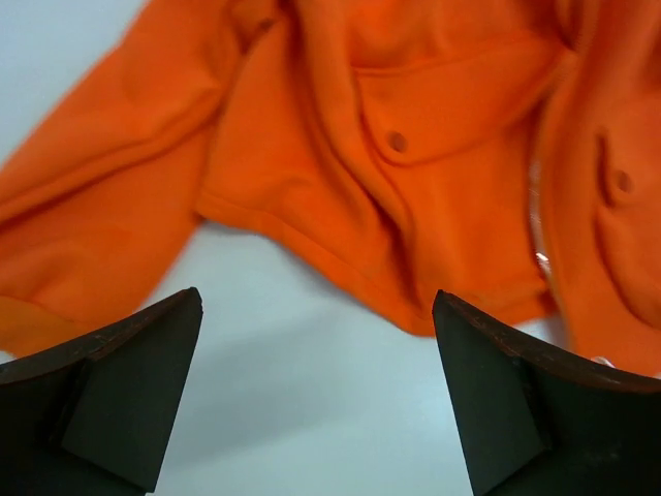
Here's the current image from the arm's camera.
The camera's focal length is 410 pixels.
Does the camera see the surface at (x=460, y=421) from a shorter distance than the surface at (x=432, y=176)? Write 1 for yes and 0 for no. 1
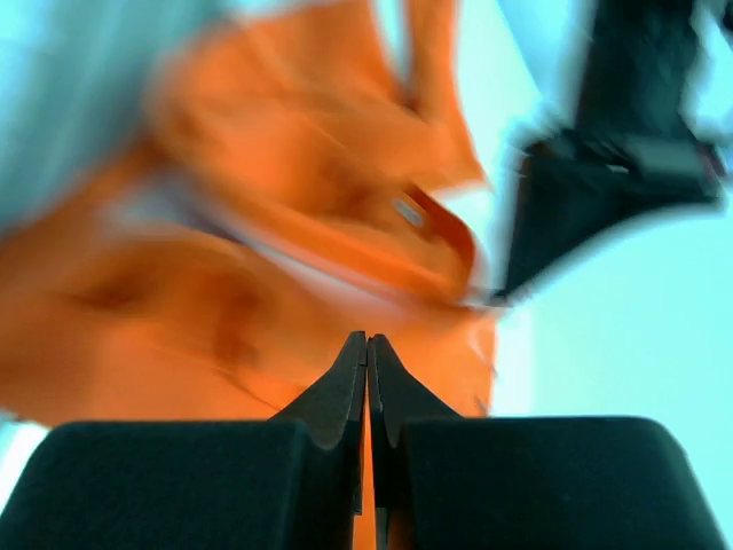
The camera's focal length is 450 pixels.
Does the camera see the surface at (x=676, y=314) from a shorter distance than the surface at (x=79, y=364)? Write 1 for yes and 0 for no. 0
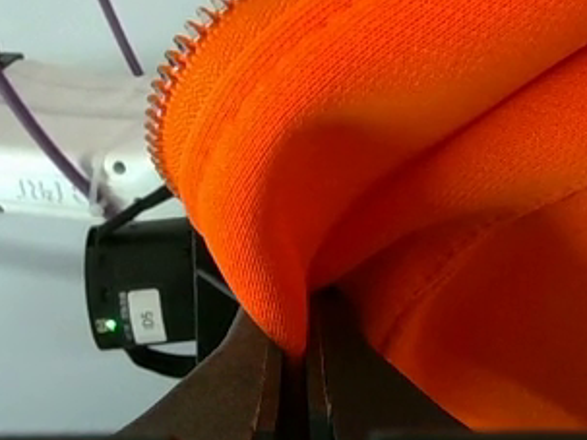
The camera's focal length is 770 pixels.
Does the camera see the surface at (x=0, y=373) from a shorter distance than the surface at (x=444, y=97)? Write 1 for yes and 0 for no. 0
